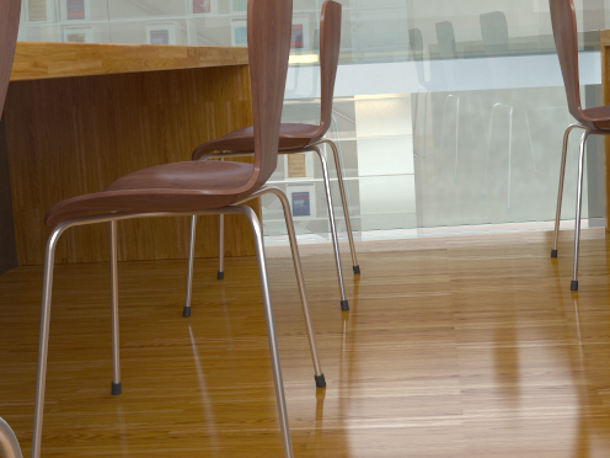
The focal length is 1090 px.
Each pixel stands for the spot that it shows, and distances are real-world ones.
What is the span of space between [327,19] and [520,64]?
1.02 m

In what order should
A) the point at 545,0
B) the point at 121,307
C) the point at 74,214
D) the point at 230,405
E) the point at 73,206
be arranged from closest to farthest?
the point at 73,206 → the point at 74,214 → the point at 230,405 → the point at 121,307 → the point at 545,0

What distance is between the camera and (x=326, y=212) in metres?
3.31

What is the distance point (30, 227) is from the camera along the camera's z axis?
10.7 ft

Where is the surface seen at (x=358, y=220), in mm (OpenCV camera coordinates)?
(163, -25, 3316)

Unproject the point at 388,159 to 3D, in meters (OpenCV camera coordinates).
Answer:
(0.25, -0.21, 3.28)

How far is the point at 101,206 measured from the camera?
1525 mm

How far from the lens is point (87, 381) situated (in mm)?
2048

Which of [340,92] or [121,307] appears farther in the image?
[340,92]

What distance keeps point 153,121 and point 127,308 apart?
2.44ft

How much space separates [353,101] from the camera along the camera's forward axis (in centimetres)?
326

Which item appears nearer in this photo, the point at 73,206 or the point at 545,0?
the point at 73,206

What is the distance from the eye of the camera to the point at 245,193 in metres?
1.55

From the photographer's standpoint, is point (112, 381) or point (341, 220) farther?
point (341, 220)

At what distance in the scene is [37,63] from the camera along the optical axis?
1.45 meters

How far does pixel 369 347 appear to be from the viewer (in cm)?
214

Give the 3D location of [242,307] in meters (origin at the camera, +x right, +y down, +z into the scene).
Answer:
(-0.14, 0.18, 2.56)

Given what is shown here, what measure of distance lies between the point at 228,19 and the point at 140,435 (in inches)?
69.9

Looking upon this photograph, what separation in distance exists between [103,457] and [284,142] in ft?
3.27

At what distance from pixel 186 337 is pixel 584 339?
82 cm

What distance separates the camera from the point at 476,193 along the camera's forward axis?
3.29 meters

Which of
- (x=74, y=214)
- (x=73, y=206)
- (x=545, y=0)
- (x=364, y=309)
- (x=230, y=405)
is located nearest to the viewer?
(x=73, y=206)

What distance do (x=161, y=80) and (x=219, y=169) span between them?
139 centimetres
